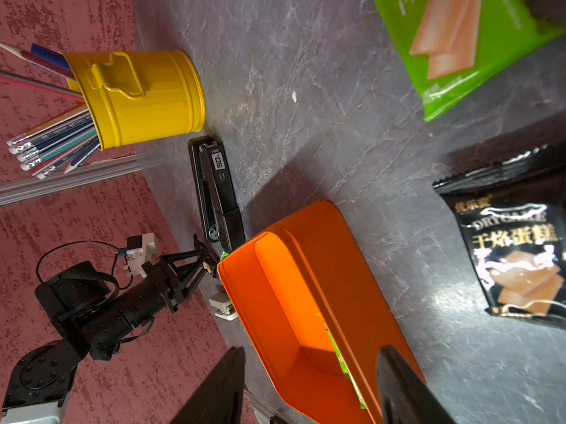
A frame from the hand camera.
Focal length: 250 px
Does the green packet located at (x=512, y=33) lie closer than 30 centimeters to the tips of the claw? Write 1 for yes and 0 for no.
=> 1
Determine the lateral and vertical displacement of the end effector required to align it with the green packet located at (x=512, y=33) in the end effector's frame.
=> right 7.5 centimeters, up 10.4 centimeters
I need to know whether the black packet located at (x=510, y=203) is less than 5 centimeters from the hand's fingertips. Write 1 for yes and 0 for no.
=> 0
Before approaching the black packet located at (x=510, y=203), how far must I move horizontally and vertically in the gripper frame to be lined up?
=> right 9.0 centimeters, up 4.4 centimeters
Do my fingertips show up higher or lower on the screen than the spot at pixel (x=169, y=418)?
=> higher
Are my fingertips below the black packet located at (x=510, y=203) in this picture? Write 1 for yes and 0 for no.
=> 1
